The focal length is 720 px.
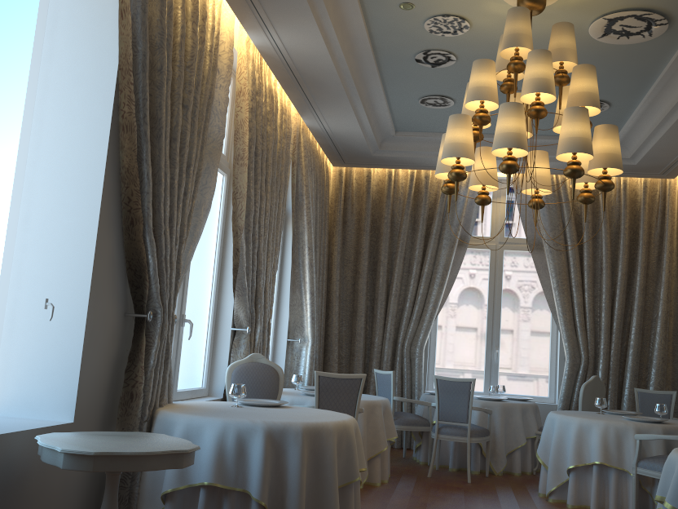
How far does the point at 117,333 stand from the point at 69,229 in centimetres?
77

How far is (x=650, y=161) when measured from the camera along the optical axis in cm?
942

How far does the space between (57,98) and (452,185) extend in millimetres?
2982

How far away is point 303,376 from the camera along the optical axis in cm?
950

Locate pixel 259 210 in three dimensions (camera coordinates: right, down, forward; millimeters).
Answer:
(-803, -442, 7353)

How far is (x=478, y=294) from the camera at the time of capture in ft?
56.2

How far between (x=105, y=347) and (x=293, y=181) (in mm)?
4790

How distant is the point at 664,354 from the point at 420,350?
3.33 meters

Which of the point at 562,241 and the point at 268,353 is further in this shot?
the point at 562,241

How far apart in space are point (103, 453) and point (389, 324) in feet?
23.8

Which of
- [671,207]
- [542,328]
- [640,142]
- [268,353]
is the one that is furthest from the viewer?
[542,328]

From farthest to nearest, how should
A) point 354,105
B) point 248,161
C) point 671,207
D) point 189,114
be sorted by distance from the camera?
point 671,207
point 354,105
point 248,161
point 189,114

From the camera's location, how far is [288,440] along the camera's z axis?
4559mm

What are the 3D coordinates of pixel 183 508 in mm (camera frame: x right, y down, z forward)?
(-968, 1586, 4566)

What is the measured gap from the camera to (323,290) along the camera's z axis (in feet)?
34.3

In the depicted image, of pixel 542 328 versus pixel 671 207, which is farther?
pixel 542 328

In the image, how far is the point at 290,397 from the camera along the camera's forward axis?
7.15m

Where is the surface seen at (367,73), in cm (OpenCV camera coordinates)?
(30, -195, 774)

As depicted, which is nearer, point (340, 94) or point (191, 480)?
point (191, 480)

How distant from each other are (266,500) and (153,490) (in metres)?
0.78

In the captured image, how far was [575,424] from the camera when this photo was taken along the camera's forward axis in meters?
6.86

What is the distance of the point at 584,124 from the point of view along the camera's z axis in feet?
16.5

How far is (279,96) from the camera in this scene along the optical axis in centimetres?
818
